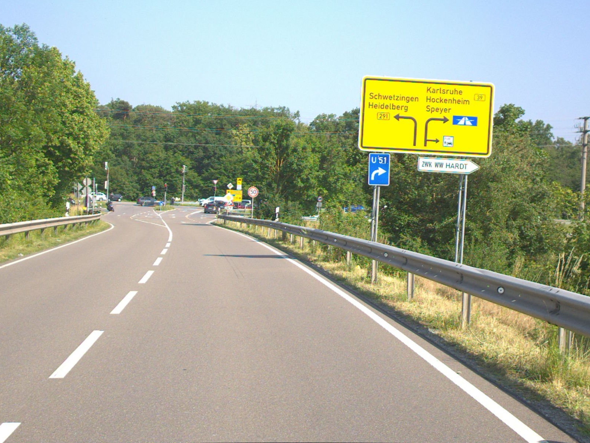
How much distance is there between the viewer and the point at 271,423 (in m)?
8.38

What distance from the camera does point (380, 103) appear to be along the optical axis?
98.5 ft

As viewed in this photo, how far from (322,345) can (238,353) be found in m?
1.03

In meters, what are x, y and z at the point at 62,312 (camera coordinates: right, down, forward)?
(-3.03, 1.18, 16.47)

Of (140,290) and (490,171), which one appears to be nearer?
(140,290)

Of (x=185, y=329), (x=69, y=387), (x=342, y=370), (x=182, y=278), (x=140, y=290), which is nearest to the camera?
(x=69, y=387)

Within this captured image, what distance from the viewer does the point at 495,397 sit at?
31.5ft

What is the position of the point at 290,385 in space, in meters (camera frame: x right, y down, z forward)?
(-0.04, 1.31, 10.22)

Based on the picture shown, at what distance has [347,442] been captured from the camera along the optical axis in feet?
25.8

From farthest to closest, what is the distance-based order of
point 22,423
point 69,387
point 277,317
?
point 277,317, point 69,387, point 22,423

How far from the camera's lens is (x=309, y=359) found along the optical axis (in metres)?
11.8

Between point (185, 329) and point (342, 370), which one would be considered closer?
point (342, 370)

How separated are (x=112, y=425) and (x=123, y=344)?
15.2ft

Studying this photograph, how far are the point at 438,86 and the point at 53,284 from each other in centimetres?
1199

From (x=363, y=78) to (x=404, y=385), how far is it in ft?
66.8

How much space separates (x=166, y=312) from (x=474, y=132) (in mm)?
15229

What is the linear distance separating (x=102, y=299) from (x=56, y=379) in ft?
26.8

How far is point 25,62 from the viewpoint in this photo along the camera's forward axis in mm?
56883

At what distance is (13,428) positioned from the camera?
825 cm

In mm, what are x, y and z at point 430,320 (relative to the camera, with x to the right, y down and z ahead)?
(1646, 1186, 15326)

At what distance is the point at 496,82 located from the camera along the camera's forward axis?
3029cm

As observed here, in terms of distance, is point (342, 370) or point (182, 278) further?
point (182, 278)

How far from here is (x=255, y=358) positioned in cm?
1190
